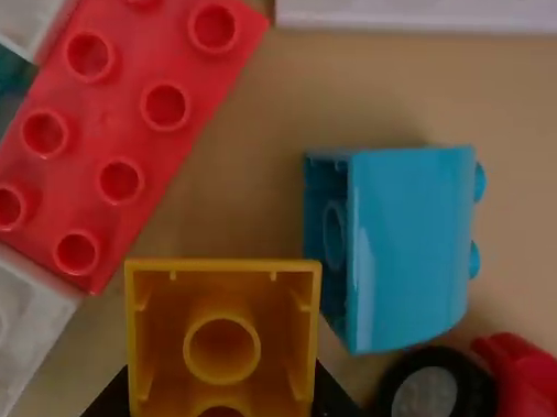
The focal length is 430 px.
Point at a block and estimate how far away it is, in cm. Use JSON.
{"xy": [222, 330], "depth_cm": 8.0}
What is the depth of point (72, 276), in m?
0.085
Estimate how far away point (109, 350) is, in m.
0.106
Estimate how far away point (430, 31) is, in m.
0.094
